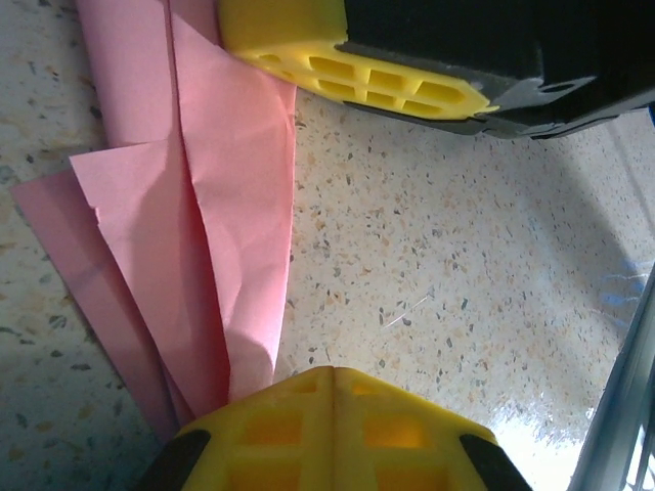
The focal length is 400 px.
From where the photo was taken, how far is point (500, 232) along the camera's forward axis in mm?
177

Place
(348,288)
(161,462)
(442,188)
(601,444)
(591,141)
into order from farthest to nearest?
(591,141) → (601,444) → (442,188) → (348,288) → (161,462)

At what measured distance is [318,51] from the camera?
7.6cm

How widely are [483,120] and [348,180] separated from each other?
0.04 meters

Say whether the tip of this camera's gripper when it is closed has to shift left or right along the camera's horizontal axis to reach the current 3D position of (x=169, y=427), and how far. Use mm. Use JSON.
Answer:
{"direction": "left", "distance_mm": 32}

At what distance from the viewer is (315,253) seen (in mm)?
109

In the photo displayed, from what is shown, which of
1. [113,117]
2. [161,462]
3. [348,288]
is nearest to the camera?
[161,462]

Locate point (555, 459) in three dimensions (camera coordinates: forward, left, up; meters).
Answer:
(0.168, -0.097, -0.091)

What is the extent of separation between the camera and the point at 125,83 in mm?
80

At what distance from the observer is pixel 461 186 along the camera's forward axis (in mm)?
163

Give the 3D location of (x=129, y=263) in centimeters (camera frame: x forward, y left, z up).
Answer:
(7.8, 3.9, -0.4)

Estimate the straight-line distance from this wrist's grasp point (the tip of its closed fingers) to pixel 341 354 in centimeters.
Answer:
1.5

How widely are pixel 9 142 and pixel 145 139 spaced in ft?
0.07

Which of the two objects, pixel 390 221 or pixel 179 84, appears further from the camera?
pixel 390 221

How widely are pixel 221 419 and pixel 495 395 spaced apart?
0.12 m

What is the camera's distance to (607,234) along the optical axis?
27.2 cm

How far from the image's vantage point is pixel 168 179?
84 millimetres

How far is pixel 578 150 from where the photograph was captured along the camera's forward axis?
0.27 metres

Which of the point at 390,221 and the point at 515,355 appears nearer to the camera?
the point at 390,221

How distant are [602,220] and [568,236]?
70 mm

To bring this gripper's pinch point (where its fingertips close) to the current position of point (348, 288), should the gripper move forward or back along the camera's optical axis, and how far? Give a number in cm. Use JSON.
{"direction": "forward", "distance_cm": 2.1}

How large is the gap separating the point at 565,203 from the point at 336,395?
0.713ft

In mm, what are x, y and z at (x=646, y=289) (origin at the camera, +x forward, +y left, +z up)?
(305, -246, -35)

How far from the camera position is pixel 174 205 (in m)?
0.08

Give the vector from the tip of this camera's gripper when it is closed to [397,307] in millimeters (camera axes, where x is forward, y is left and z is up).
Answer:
(32, -21, 15)

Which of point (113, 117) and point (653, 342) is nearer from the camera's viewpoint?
point (113, 117)

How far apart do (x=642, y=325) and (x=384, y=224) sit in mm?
258
